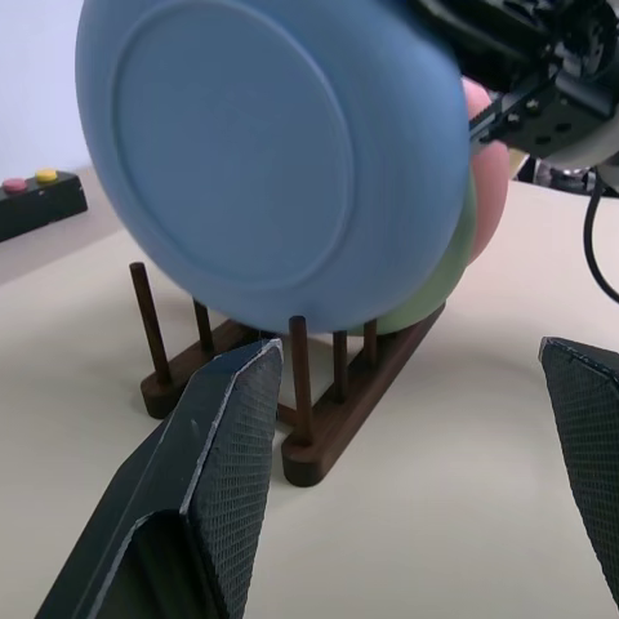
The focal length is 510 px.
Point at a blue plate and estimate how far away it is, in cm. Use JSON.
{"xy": [277, 142], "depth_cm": 19.4}
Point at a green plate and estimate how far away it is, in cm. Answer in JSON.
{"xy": [423, 308], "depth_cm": 30.4}
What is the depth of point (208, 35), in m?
0.18
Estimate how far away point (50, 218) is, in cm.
56.1
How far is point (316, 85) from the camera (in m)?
0.18
